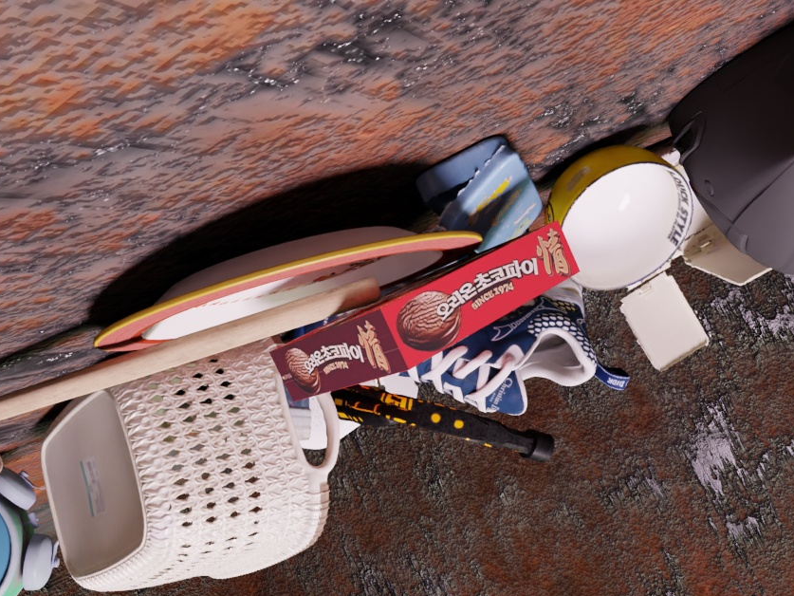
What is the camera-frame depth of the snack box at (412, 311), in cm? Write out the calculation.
Edges: (285, 383), (573, 254)
True size across the view ~ 20.0 cm
Apparent size = sqrt((573 - 285)**2 + (383 - 254)**2) = 316 px
Focal length ~ 870 px
Depth = focal length * true size / apparent size = 870 * 20.0 / 316 = 55.1 cm
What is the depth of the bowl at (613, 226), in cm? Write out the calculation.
Edges: (547, 215), (696, 215)
True size across the view ~ 12.0 cm
Apparent size = 696 - 547 = 149 px
Depth = focal length * true size / apparent size = 870 * 12.0 / 149 = 70.1 cm
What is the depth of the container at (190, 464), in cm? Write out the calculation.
Edges: (50, 513), (339, 428)
True size across the view ~ 23.2 cm
Apparent size = sqrt((339 - 50)**2 + (513 - 428)**2) = 301 px
Depth = focal length * true size / apparent size = 870 * 23.2 / 301 = 67.1 cm
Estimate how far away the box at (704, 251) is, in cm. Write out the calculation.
Edges: (737, 248), (645, 356)
True size across the view ~ 12.6 cm
Apparent size = sqrt((737 - 645)**2 + (356 - 248)**2) = 142 px
Depth = focal length * true size / apparent size = 870 * 12.6 / 142 = 77.2 cm
